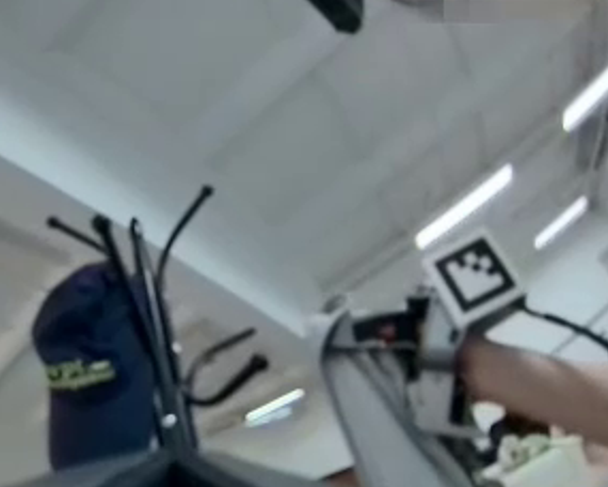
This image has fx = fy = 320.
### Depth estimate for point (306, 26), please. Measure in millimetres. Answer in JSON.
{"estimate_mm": 2406}

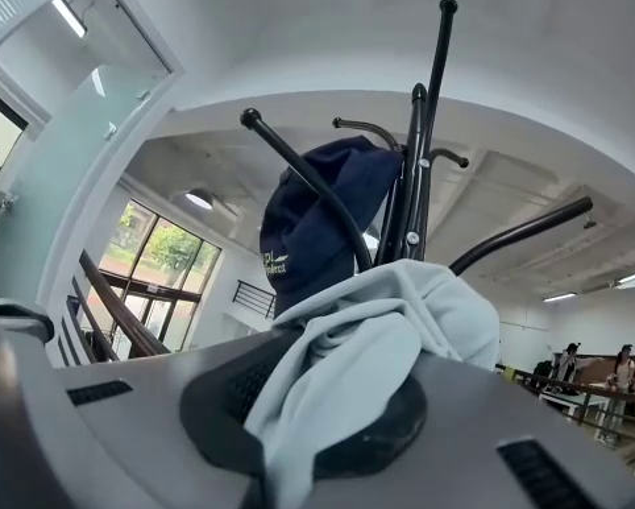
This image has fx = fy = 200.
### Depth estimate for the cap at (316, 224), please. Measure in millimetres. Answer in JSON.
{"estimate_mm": 186}

